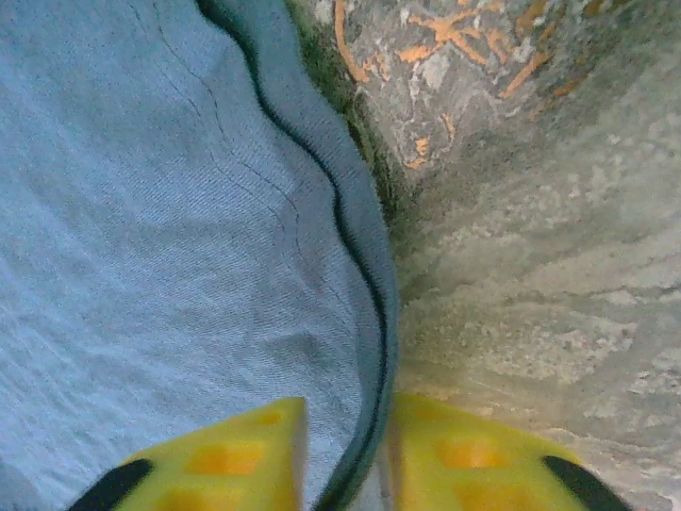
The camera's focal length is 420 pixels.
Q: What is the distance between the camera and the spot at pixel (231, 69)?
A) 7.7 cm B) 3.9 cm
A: A
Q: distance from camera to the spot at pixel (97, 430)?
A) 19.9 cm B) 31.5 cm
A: A
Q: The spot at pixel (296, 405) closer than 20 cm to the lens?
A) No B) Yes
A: B
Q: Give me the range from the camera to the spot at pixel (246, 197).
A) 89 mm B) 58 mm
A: A
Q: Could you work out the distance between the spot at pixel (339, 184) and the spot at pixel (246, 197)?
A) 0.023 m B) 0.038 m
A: A
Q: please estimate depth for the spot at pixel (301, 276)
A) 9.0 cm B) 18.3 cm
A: A
